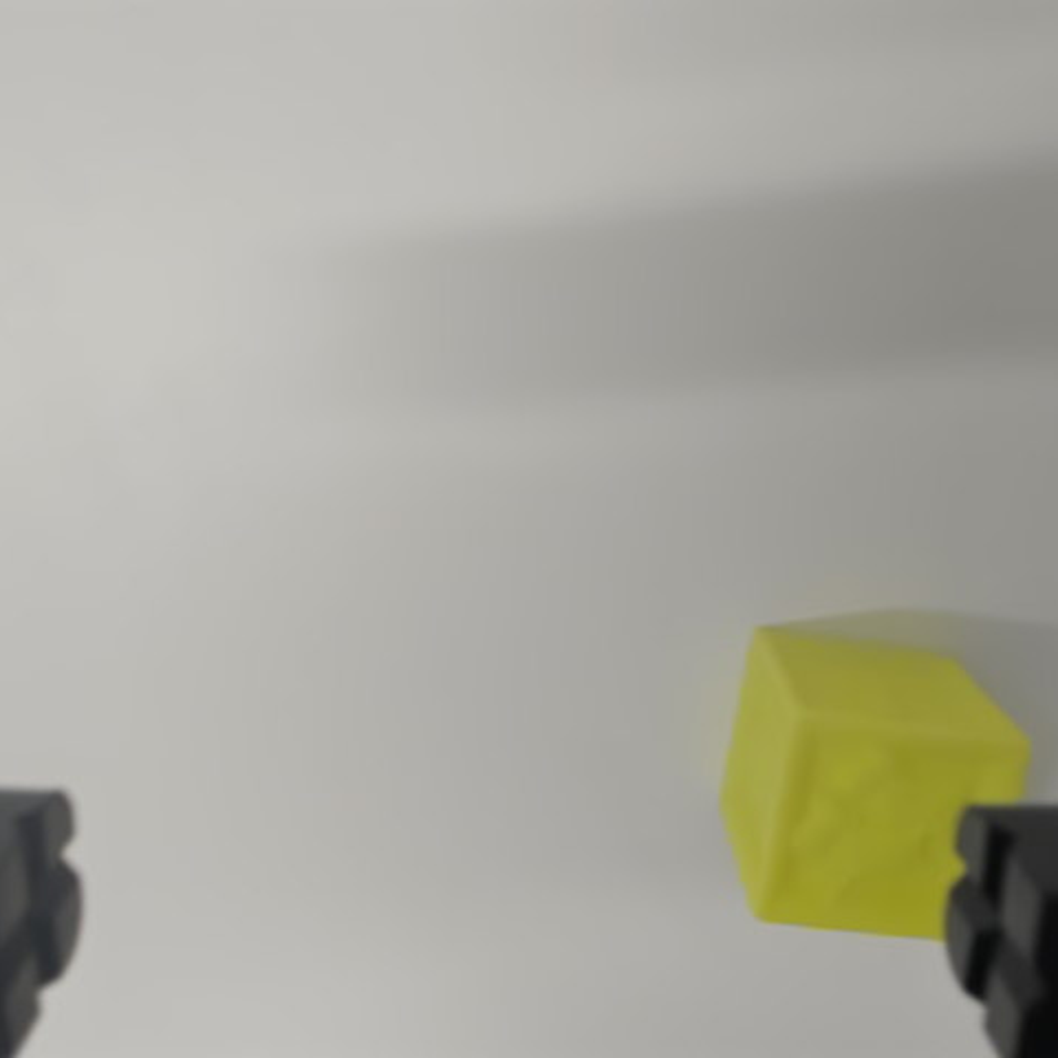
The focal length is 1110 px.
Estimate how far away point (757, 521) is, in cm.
28.9
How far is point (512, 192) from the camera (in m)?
0.266
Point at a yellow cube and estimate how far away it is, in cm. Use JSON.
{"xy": [867, 743], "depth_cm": 24.9}
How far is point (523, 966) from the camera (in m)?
0.330
